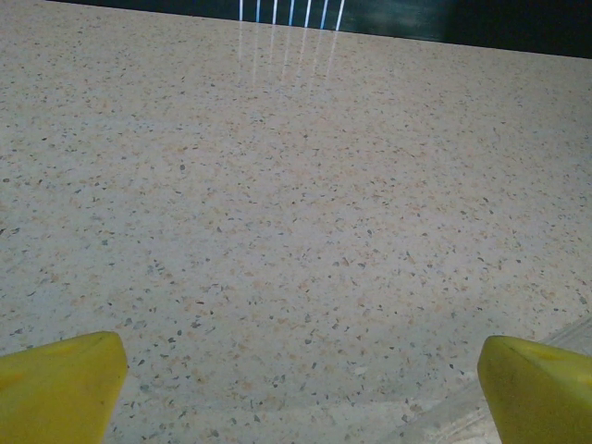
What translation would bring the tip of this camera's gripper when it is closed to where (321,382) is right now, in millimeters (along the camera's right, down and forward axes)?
(10, 37, 66)

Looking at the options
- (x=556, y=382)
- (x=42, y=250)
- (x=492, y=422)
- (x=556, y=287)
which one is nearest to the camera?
(x=556, y=382)

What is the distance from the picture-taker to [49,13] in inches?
13.61

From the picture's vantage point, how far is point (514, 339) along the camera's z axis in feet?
0.274

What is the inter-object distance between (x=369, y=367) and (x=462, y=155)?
197mm

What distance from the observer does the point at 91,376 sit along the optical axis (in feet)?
0.265

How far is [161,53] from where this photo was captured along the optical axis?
32.6 cm

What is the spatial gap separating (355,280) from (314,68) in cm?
23.5

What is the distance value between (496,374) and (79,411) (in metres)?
0.095

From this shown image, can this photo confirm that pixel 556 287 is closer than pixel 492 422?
No

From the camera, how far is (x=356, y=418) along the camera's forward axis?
15.2 cm

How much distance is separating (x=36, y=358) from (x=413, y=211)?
0.213 meters

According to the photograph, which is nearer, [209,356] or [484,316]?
[209,356]

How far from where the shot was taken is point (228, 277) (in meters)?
0.187

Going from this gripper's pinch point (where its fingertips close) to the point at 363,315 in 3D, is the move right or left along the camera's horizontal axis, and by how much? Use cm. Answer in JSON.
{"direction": "right", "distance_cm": 3.3}

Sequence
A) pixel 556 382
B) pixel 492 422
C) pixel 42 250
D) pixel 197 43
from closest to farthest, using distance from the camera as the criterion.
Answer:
pixel 556 382 < pixel 492 422 < pixel 42 250 < pixel 197 43

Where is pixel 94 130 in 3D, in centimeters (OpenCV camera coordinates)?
(-13.8, -6.2, 24.6)

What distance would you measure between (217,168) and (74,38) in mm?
216

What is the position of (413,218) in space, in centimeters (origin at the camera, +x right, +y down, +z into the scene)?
(7.6, -0.2, 23.3)

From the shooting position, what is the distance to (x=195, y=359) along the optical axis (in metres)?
0.158

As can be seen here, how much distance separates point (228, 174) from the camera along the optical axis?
237 mm

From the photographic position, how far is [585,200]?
0.272 m

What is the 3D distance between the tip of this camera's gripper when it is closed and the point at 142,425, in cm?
8.9

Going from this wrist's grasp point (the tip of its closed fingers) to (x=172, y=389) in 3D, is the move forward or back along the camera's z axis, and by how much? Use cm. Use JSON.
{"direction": "forward", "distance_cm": 5.6}

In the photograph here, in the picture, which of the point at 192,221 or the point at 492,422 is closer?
the point at 492,422

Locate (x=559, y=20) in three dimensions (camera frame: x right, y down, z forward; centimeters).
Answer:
(31.9, -24.3, 43.2)

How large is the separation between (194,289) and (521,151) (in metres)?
0.288
